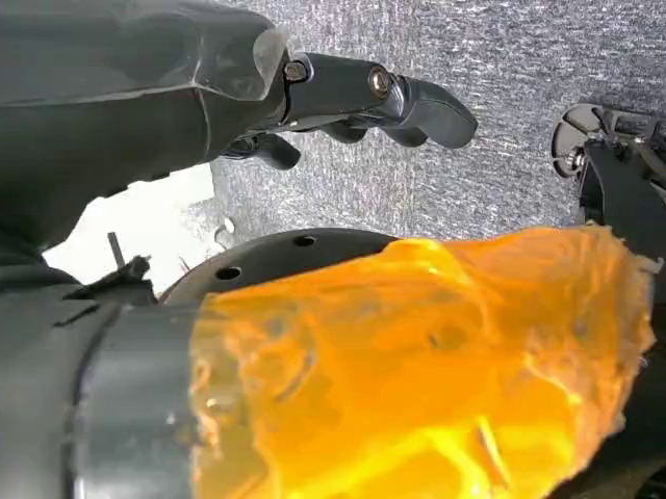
How far is the spot at (664,332) to the spot at (591,69)?
A: 146.4cm
B: 80.5cm
C: 44.3cm
D: 266.2cm
C: 44.3cm
Which sits in front relative to the camera, the spot at (591,69) or the spot at (664,332)?
A: the spot at (591,69)
B: the spot at (664,332)
B: the spot at (664,332)
Judging from the image, how far is the spot at (474,58) from the spot at (361,30)?
A: 24.0cm
B: 185.5cm
C: 93.9cm
D: 47.5cm
A: 24.0cm
Could you estimate how much farther the spot at (361,30) is from the camera than the spot at (650,126)?
A: 66.7cm
B: 46.2cm
C: 31.9cm
D: 22.1cm
C: 31.9cm
Calculate the distance from the spot at (514,60) to the spot at (277,250).
A: 57.2cm
B: 18.8cm
C: 27.3cm
D: 39.5cm
A: 57.2cm
nearer the camera? the spot at (474,58) or the spot at (277,250)
A: the spot at (277,250)
B: the spot at (474,58)
A: the spot at (277,250)
Work out how far the spot at (514,60) is from the camera's viewpoint.
A: 115.3cm
B: 59.8cm
B: 59.8cm
